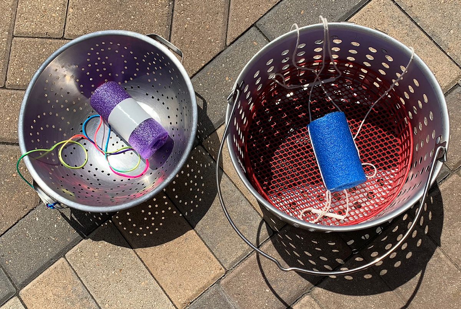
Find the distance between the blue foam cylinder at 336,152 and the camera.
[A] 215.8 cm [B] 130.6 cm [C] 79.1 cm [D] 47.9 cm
C

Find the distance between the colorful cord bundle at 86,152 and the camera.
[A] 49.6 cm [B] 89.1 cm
B

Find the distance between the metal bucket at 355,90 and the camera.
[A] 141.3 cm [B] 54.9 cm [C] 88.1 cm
C

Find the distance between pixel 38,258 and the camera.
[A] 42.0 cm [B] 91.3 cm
B

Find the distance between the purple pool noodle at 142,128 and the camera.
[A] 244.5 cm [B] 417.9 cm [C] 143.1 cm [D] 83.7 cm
D

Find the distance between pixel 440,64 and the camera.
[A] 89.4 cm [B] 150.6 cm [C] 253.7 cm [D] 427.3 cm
A

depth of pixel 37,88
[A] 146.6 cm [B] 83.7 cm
B

